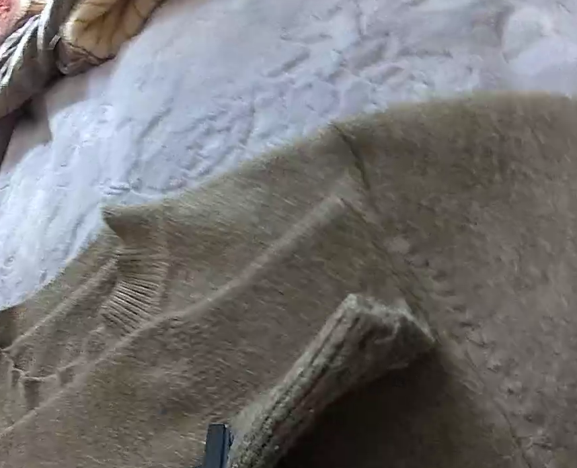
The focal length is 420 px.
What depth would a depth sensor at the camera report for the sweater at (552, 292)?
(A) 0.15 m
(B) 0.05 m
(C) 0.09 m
C
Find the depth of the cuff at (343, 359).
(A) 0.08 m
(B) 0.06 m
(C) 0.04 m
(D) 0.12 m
A
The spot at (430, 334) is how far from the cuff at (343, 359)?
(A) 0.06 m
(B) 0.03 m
B
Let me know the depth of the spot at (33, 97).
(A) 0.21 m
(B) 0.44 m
B
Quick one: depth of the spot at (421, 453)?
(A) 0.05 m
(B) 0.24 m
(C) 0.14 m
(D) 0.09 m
D
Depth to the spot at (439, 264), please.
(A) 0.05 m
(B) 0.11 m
B
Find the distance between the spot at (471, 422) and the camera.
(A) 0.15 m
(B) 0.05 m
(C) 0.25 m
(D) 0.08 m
D
